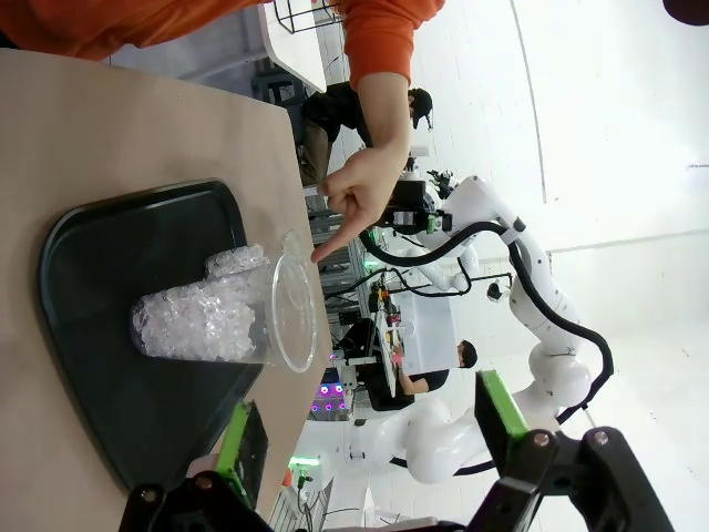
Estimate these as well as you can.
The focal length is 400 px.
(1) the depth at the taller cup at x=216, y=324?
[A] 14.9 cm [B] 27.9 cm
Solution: [B] 27.9 cm
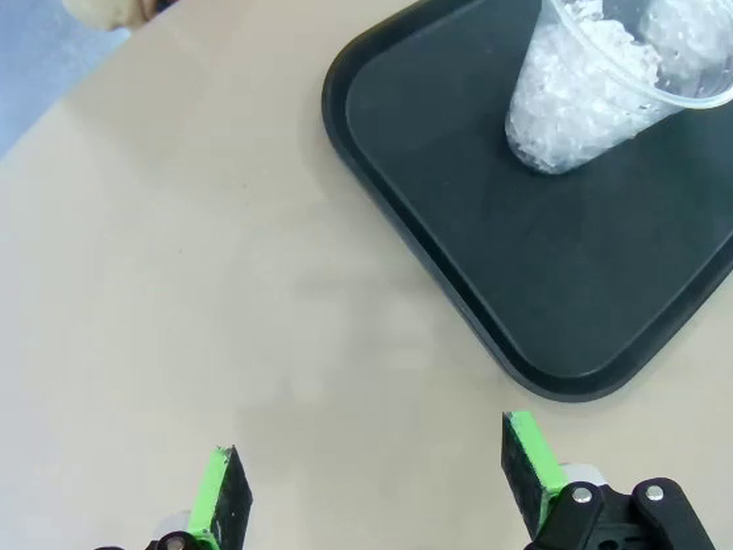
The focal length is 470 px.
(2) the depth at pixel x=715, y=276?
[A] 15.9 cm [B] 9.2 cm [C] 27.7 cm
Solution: [C] 27.7 cm
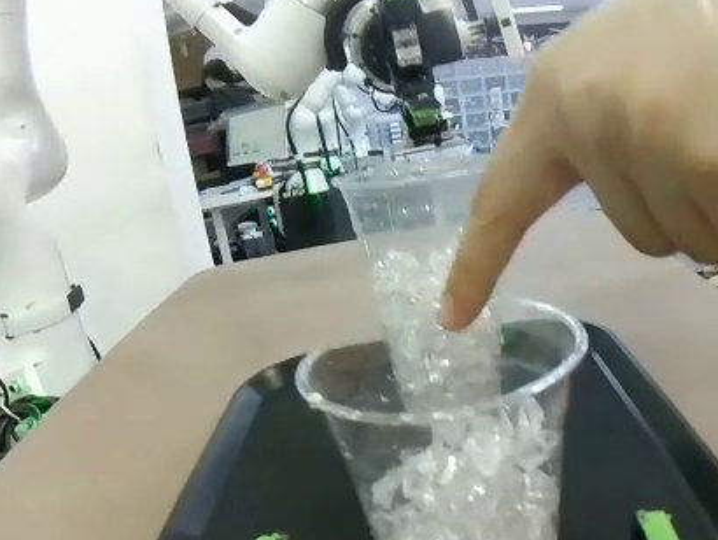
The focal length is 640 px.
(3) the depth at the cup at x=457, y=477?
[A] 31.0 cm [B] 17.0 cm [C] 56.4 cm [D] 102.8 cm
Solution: [B] 17.0 cm
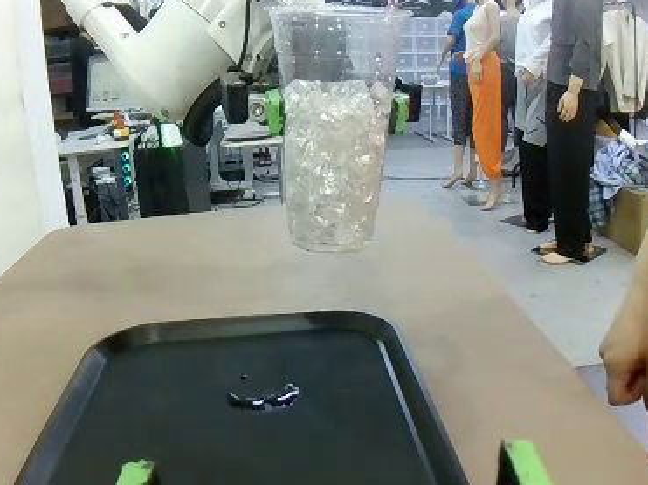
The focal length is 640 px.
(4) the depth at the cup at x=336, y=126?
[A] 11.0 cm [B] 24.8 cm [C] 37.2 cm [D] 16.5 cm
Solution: [C] 37.2 cm
